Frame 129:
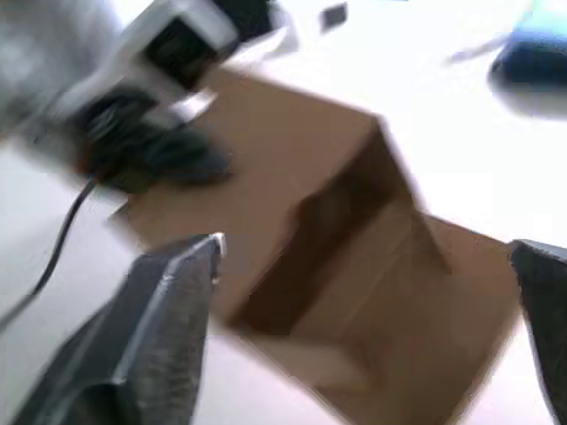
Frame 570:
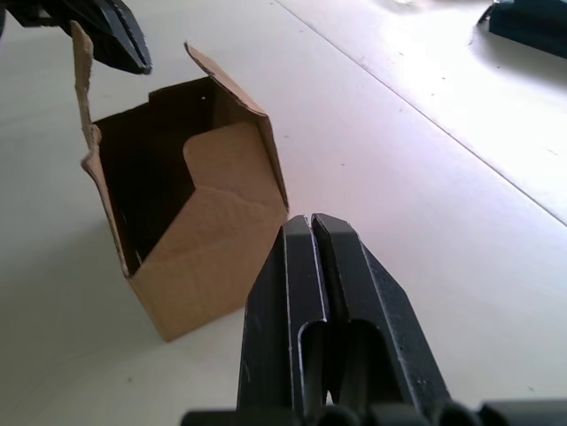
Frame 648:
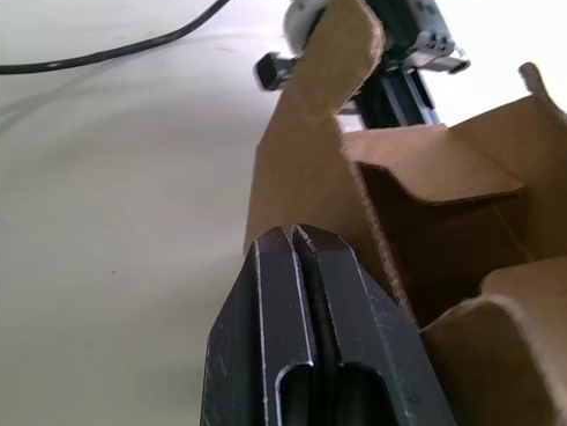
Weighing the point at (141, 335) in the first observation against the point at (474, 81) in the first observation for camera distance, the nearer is the point at (141, 335) in the first observation.
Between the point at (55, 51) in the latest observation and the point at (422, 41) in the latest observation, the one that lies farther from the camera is the point at (55, 51) in the latest observation.
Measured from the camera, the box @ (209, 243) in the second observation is 0.13 meters away.
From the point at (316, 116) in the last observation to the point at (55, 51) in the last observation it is 0.20 meters.
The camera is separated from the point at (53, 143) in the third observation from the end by 0.27 meters.
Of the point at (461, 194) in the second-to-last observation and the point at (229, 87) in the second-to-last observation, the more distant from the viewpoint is the point at (461, 194) in the second-to-last observation.
